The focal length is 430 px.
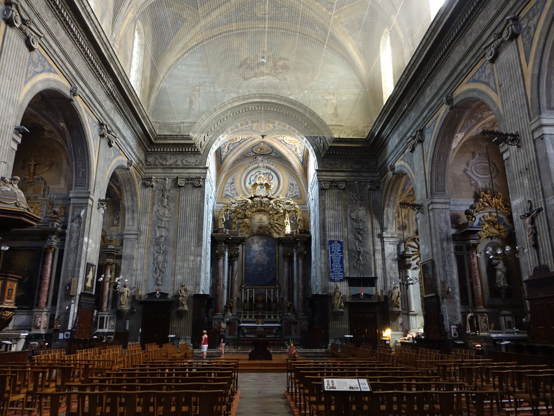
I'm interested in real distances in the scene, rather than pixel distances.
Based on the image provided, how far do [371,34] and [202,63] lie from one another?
7.73 m

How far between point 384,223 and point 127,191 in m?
11.9

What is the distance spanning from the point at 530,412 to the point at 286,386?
467cm

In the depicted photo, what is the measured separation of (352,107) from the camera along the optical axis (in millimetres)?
21516

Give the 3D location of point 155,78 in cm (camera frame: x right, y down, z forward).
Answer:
(-565, -604, 2027)

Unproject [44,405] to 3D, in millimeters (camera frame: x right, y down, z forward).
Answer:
(-3585, 3037, 6707)

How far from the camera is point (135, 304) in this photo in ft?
62.1

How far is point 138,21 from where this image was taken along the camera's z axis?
18250mm

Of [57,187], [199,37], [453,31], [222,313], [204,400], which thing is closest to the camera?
[204,400]

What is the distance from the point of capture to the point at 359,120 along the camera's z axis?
71.1 ft

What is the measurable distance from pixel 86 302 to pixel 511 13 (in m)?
14.1

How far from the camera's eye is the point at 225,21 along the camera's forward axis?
755 inches

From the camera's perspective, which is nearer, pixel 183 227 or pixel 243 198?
pixel 183 227

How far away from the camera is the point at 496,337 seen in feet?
38.9

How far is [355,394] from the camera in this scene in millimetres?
4539

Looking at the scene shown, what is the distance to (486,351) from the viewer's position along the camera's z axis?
35.7 ft

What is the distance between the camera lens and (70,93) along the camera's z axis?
12562 mm

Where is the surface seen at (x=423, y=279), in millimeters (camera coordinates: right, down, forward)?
(4993, 2430, 14812)

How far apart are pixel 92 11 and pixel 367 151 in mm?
13472

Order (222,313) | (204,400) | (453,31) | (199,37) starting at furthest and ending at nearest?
(222,313)
(199,37)
(453,31)
(204,400)

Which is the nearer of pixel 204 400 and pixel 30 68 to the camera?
pixel 204 400

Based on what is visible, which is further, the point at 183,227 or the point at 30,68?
the point at 183,227

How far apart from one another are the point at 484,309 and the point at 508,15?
8.85 metres
